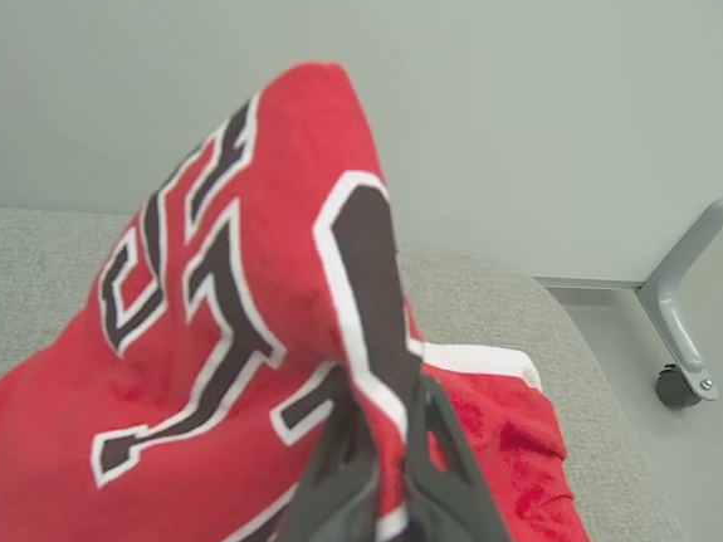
Between the spot at pixel 633,210 and the spot at pixel 414,138, what's the distance? I need it in mm.
=> 311 mm.
Please estimate how far the spot at pixel 88,464 lies from the spot at pixel 11,340. I need it in mm.
=> 163 mm.
The spot at pixel 633,210 vs the spot at pixel 414,138, which is nearer the lens?
=> The spot at pixel 414,138.
